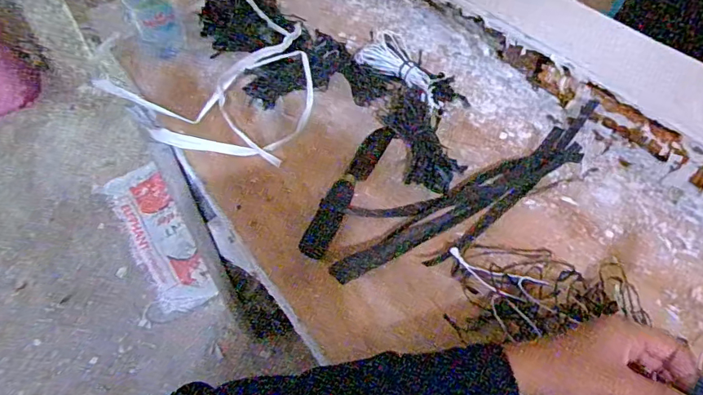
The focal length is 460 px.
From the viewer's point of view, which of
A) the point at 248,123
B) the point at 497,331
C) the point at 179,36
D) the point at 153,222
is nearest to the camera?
the point at 497,331

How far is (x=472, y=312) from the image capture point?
1.456 ft

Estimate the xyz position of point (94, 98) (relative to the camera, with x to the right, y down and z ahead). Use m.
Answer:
(-0.930, -0.358, 1.675)

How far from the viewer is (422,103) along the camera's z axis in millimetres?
568

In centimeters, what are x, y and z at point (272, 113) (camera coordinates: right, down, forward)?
(-10.3, -11.0, 60.9)

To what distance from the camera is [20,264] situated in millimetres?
1267

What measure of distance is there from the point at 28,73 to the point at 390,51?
1576mm

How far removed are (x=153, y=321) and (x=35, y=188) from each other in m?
0.656

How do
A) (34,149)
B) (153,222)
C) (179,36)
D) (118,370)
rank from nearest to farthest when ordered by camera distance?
(179,36), (118,370), (153,222), (34,149)

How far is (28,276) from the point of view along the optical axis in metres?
1.253

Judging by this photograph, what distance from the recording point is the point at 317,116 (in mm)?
600

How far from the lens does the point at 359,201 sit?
0.517 m

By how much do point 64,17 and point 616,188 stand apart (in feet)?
5.624

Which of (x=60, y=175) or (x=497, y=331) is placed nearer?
(x=497, y=331)

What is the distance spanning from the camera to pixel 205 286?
1.257 m

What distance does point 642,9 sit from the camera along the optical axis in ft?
2.940

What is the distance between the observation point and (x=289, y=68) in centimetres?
61.0

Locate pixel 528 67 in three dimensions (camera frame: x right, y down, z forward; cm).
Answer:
(24.4, -17.9, 63.7)

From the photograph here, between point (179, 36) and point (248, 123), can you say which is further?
point (179, 36)

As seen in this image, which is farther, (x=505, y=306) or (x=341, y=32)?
(x=341, y=32)

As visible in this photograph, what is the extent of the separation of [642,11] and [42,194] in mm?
1676

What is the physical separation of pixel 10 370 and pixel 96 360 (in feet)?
0.627

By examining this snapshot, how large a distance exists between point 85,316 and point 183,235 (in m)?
0.324
